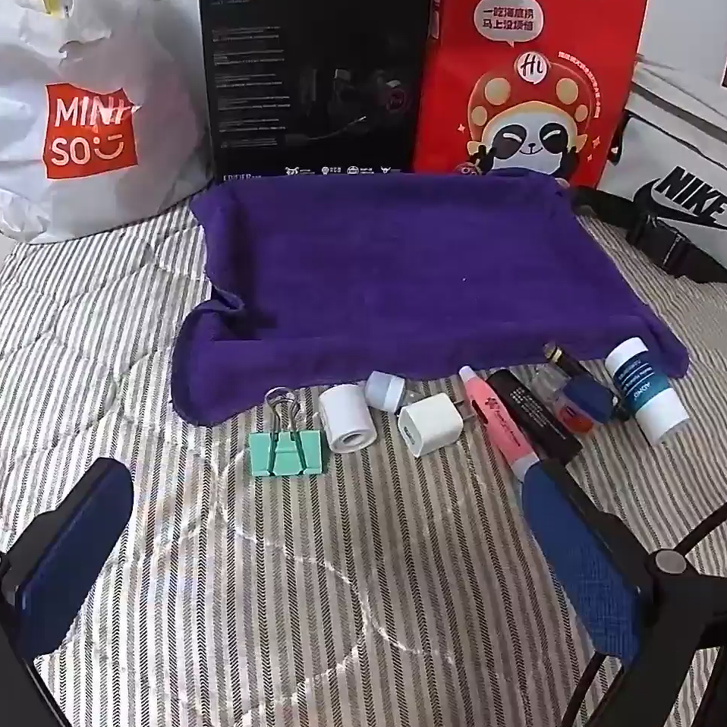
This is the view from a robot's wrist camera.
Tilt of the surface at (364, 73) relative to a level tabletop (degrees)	90 deg
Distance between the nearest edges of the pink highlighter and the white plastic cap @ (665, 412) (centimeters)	8.8 cm
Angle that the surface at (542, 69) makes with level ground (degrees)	80 deg
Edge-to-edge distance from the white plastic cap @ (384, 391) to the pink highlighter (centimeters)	4.6 cm
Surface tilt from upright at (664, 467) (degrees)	90 deg
